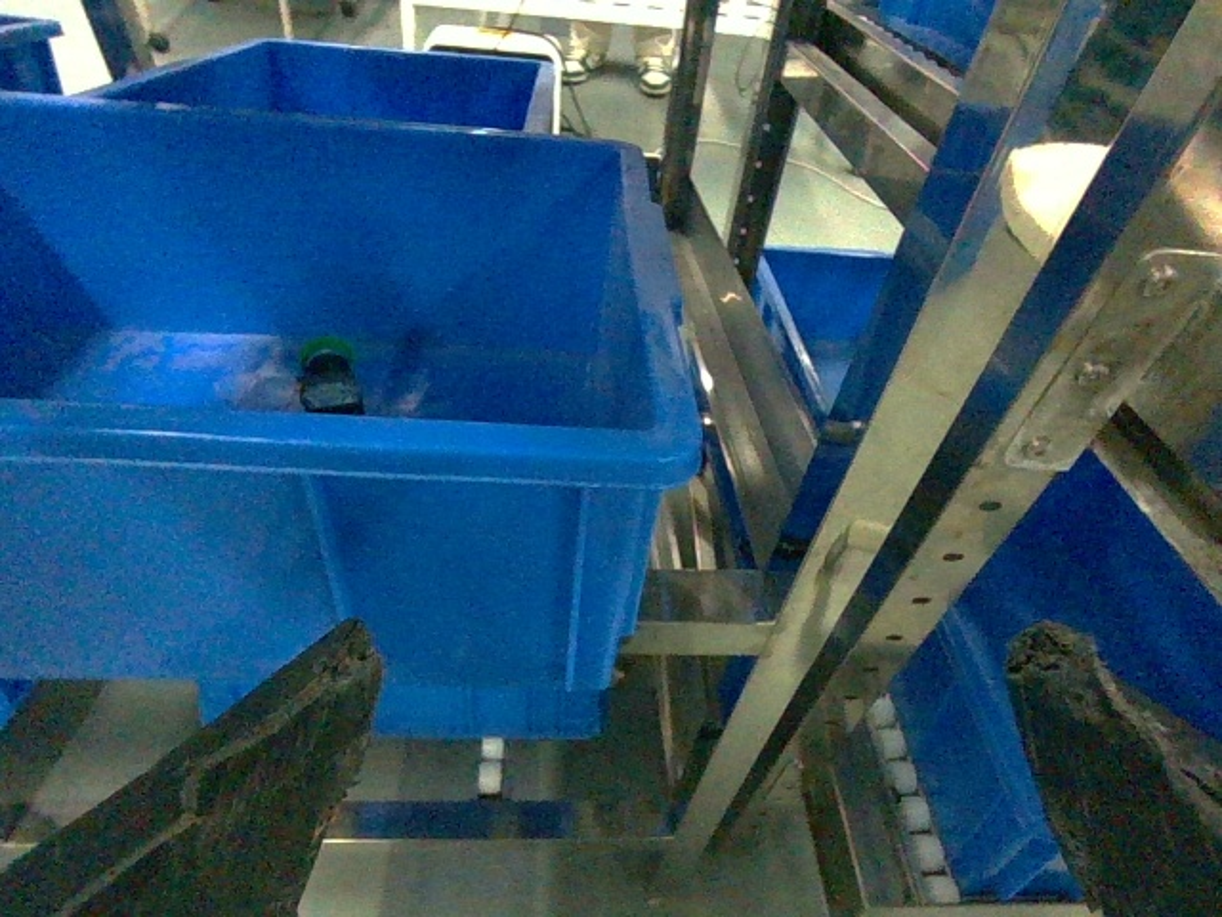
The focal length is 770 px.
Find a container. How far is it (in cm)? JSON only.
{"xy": [291, 77], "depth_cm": 89.7}
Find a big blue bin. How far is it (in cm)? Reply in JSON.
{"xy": [197, 524], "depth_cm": 28.7}
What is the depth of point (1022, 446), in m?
0.392
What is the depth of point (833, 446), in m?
0.471
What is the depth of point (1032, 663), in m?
0.093
